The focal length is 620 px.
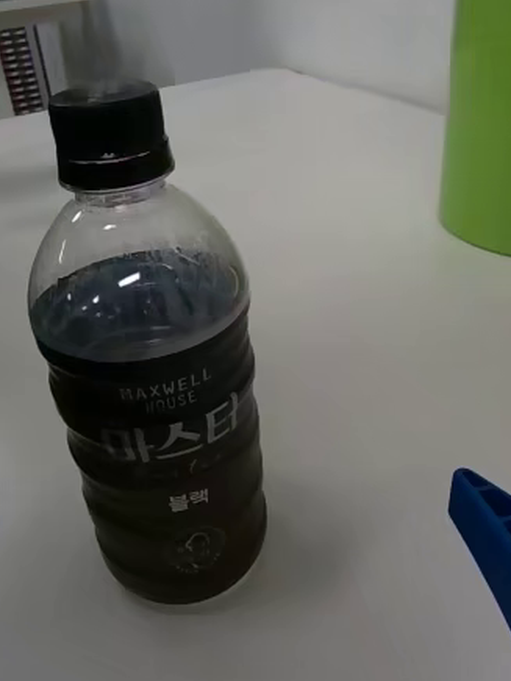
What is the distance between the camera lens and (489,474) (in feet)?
0.926

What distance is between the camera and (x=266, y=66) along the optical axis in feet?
3.632

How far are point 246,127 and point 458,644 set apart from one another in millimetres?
670

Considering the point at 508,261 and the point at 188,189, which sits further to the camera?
the point at 188,189

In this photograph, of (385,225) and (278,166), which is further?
(278,166)

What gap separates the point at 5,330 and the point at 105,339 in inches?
10.71

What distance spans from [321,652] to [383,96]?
79.0cm

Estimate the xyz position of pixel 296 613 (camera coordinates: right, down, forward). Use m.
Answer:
(0.015, 0.101, 0.231)

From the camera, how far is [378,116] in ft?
2.531

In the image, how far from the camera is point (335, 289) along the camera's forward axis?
1.393 ft

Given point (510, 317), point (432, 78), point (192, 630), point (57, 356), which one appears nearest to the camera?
point (57, 356)

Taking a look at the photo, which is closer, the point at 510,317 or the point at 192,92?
the point at 510,317

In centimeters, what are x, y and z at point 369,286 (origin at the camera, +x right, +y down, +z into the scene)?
(7.7, -3.7, 42.5)

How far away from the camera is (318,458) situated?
0.971ft

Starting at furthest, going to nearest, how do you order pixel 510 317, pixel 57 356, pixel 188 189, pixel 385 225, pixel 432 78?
pixel 432 78, pixel 188 189, pixel 385 225, pixel 510 317, pixel 57 356

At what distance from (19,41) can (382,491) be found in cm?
321.5

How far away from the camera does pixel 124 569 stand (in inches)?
9.04

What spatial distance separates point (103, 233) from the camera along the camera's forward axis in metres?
0.165

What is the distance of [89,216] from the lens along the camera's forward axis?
0.544 feet

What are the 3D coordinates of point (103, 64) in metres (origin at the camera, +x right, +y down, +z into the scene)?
(-0.534, -0.974, 2.099)

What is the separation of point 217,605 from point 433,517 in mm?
97

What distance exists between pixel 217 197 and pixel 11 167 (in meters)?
0.287

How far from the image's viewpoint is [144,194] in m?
0.165
